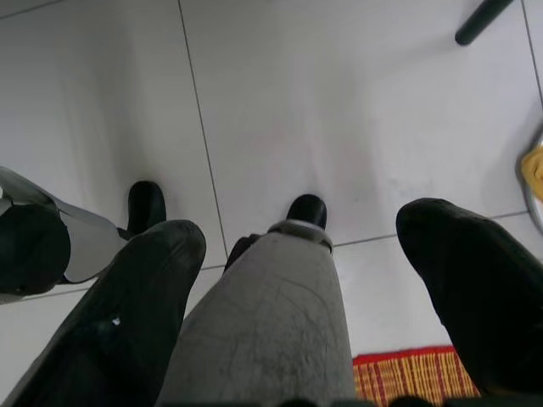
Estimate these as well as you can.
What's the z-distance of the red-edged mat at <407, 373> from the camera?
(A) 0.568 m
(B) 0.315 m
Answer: (A)
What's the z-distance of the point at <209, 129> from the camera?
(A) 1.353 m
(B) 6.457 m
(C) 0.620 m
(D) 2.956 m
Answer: (C)
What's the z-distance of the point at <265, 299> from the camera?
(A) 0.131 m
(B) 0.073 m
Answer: (A)
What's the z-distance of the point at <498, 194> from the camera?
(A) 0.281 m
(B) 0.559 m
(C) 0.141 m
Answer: (B)
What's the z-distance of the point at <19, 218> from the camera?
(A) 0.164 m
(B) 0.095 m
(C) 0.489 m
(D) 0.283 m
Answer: (D)
